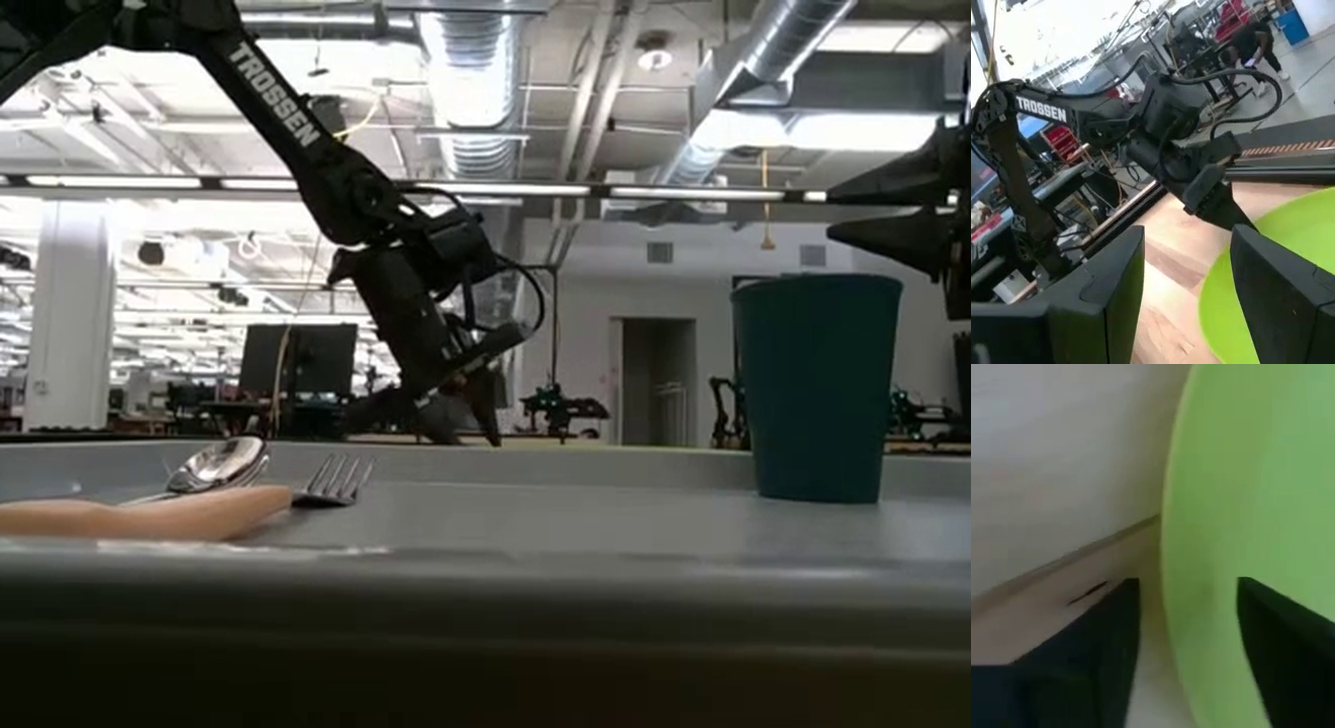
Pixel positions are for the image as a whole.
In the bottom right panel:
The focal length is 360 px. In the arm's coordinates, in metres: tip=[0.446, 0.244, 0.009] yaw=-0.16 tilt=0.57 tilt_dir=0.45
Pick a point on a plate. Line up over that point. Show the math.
Plate: at (1327, 474)
Where the gripper would land: (1186, 594)
Offset right in the picture ≈ 0.055 m
Offset up in the picture ≈ 0.039 m
Picture right, in the arm's axes = (cos(yaw), sin(yaw)) = (cos(-0.16), sin(-0.16)) = (0.987, -0.159)
Picture up, in the arm's axes = (-sin(yaw), cos(yaw)) = (0.159, 0.987)
Move = offset right · picture right + offset up · picture up = 0.055 · (0.987, -0.159) + 0.039 · (0.159, 0.987) = (0.060, 0.030) m
New position = tip + move = (0.446, 0.244) + (0.060, 0.030) = (0.506, 0.274) m
Length of the move = √(0.060² + 0.030²) = 0.067 m
Lined up before the move (within 0.02 m)? 0.067 ≥ 0.02, so no
